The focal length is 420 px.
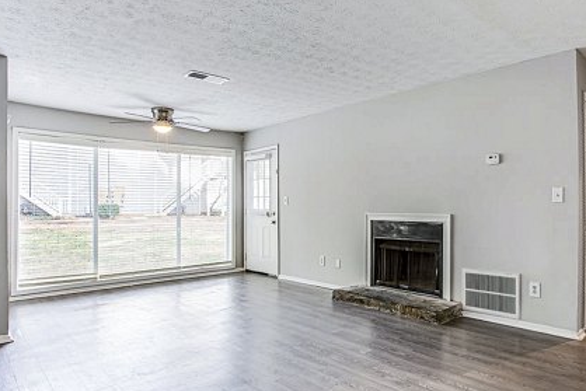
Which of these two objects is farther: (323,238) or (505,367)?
(323,238)

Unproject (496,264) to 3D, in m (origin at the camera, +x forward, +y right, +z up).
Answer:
(3.89, 1.99, -0.67)

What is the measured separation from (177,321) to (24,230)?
280 centimetres

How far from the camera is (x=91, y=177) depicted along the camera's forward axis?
6271mm

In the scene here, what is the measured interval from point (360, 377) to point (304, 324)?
135 cm

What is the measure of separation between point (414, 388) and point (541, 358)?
3.85 feet

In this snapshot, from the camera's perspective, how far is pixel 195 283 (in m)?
6.38

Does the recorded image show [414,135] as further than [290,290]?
No

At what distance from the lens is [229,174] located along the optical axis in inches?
297

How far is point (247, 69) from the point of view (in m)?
4.15

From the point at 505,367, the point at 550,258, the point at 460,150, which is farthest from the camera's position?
the point at 460,150

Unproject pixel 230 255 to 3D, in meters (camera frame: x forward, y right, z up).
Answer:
(7.57, -1.08, -1.08)

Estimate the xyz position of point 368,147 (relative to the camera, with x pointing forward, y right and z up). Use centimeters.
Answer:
(527, 96, 60)

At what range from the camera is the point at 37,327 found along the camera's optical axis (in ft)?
14.1

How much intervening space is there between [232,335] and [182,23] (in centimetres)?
255

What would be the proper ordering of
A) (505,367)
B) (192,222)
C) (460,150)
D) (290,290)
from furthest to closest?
(192,222)
(290,290)
(460,150)
(505,367)

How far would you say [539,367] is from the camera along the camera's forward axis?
108 inches

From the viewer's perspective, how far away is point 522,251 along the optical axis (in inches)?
146

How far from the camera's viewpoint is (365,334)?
145 inches

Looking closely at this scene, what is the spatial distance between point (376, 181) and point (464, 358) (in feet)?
8.48

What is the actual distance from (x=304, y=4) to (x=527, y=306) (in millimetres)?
3204

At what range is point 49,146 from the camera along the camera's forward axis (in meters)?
5.96

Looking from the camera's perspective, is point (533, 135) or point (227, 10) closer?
point (227, 10)
